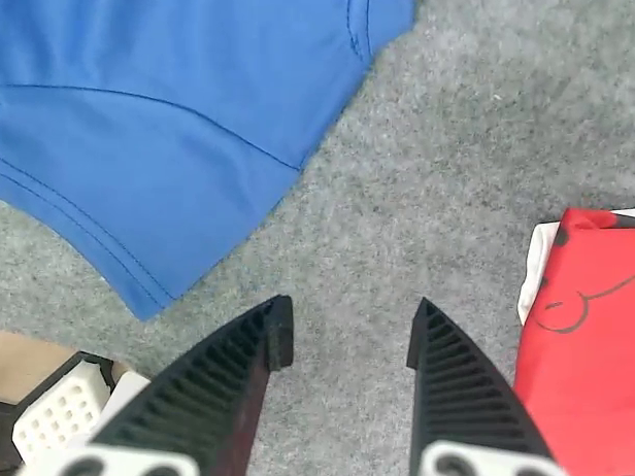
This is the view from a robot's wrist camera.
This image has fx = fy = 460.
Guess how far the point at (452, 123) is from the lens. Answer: 21.9 cm.
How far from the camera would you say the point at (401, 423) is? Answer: 27.5 cm.
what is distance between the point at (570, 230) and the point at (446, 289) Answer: 6.7 cm.
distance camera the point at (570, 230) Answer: 21.3 cm.
